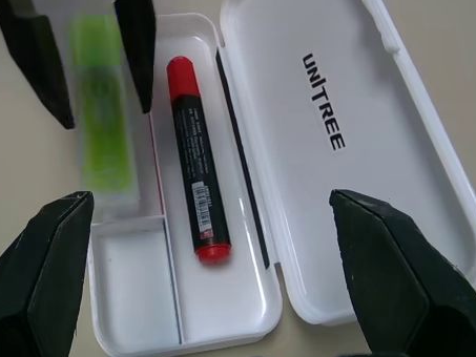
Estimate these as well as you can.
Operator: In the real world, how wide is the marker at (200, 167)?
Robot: 1.7 cm
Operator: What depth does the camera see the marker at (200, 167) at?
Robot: 21.3 cm
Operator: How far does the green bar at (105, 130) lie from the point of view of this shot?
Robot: 20.0 cm
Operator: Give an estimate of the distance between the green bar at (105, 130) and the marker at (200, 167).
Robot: 5.1 cm
